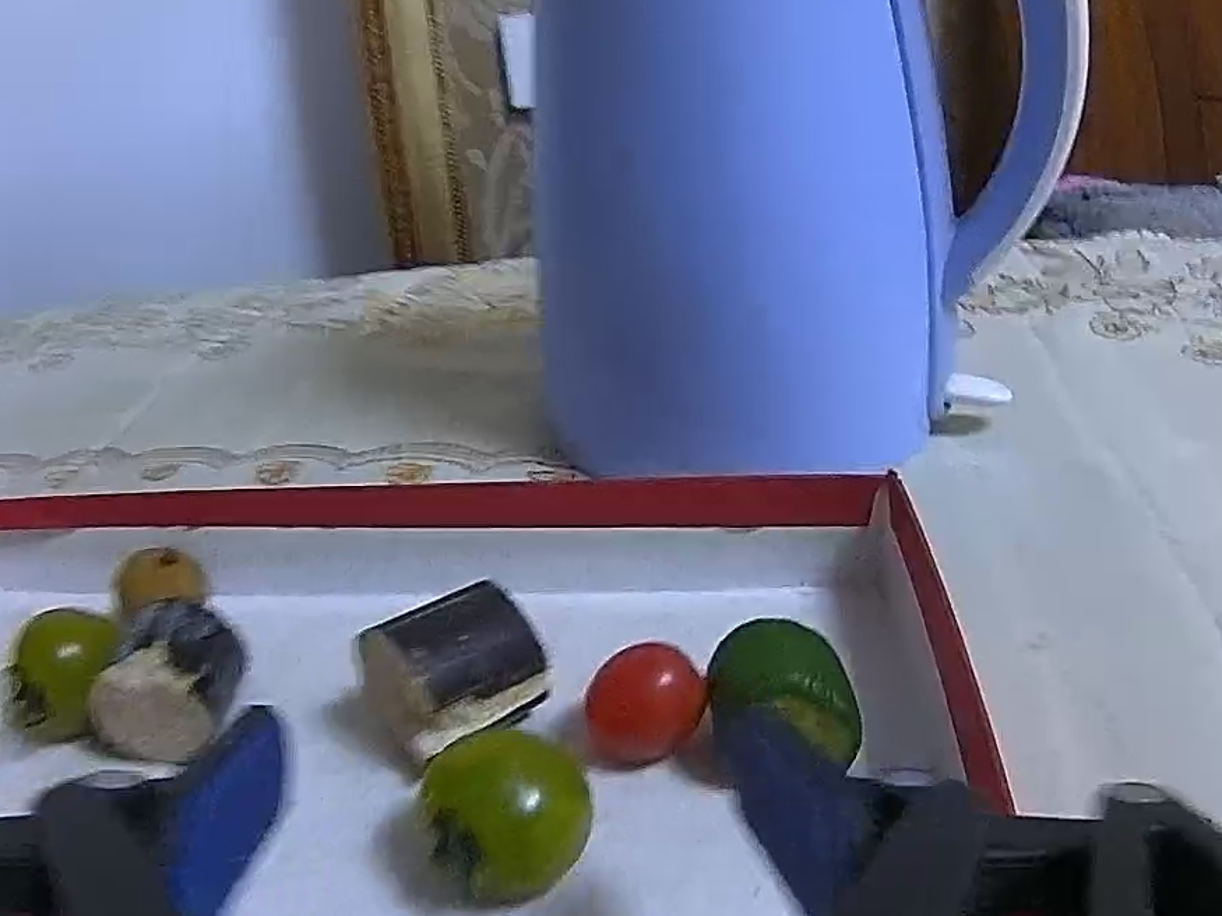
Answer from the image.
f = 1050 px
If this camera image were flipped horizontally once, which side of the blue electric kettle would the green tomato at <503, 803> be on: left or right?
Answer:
right
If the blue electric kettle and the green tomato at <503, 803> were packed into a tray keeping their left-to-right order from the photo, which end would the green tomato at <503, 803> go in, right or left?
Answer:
left
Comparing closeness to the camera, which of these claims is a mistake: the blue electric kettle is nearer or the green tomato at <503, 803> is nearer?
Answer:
the blue electric kettle is nearer
